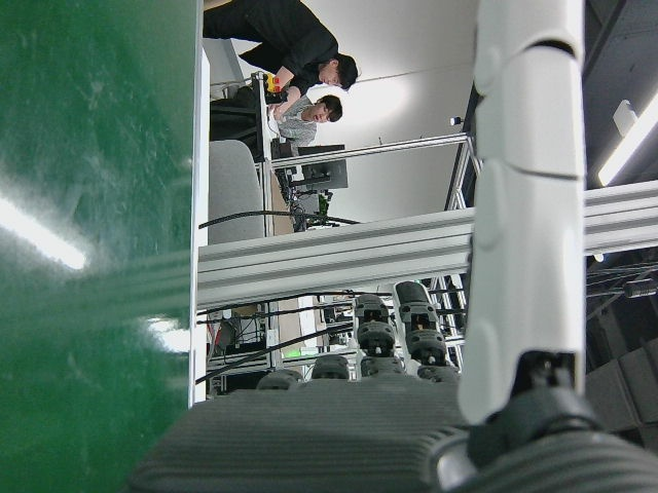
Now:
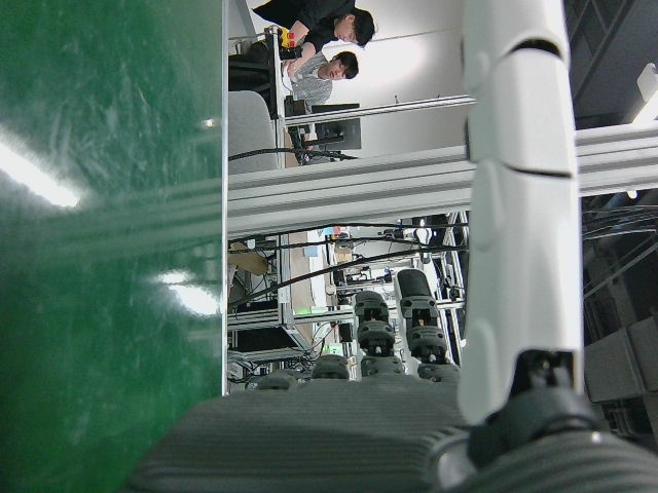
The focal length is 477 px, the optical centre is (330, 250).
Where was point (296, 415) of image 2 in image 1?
on the gripper
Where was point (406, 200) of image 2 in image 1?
[380, 269]
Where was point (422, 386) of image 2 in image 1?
on the gripper
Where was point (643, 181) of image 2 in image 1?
[610, 245]
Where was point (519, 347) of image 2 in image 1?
on the gripper
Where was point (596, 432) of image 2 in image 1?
on the gripper
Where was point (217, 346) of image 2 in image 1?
hidden
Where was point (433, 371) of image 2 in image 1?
on the gripper
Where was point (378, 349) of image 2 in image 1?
on the gripper
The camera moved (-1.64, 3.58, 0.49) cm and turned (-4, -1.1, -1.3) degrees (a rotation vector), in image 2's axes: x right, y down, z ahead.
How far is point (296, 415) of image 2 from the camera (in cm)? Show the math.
Same point in image 1: it moves with the camera, so can't triangulate
Depth ≈ 8.9 cm
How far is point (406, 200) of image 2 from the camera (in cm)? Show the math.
Same point in image 1: (380, 269)
Lens distortion: small
With the camera's turn undone = (380, 269) rotated by (4, 1.1, 1.3) degrees = (389, 237)
Shift in y = 237 - 200 = 37 px
Pixels from centre = 237 - 250 = -13 px
Depth = (focal length · move down - pixels from centre · move ahead) / shift = (477 · 3.58 - (-13) · 0.49) / 37 = (1707.66 - (-6.37)) / 37 = 1714.03 / 37 = 46.3 cm
